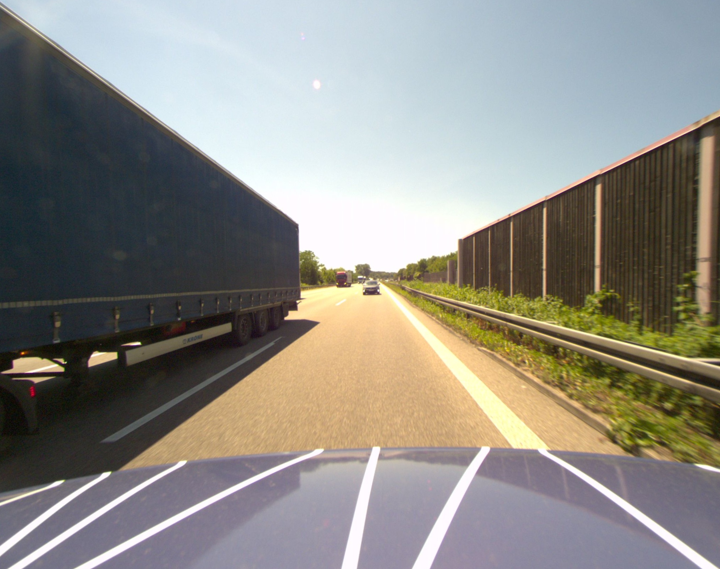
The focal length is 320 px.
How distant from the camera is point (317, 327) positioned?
1166cm

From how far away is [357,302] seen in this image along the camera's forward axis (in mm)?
23846

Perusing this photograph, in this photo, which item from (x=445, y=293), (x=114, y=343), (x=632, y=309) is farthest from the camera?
(x=445, y=293)

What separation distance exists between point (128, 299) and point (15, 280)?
4.39 feet

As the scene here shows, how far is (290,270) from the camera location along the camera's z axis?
12.4m

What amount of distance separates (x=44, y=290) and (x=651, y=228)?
7.62m

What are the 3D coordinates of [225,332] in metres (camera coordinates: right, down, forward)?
(-2.92, 1.06, 7.24)

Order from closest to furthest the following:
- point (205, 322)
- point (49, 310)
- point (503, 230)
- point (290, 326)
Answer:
point (49, 310) → point (205, 322) → point (503, 230) → point (290, 326)

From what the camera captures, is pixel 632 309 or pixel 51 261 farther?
pixel 632 309

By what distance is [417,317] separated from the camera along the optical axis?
1370 centimetres

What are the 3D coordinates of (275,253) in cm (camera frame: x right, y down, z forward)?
(-270, -98, 1056)

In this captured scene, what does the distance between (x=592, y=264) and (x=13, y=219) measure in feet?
26.9

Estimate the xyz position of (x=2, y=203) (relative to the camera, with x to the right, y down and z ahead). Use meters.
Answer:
(-3.17, -0.72, 3.06)

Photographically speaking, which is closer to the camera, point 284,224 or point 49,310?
point 49,310

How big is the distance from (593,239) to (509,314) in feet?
9.03

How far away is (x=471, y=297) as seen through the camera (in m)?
12.1

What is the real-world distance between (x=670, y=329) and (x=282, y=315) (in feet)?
32.8

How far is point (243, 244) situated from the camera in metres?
8.22

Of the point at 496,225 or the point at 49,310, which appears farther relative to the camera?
the point at 496,225

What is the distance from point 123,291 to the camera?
14.4 ft

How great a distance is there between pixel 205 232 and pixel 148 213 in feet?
5.25

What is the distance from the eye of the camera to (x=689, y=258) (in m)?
4.06

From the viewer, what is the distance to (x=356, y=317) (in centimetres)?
1449
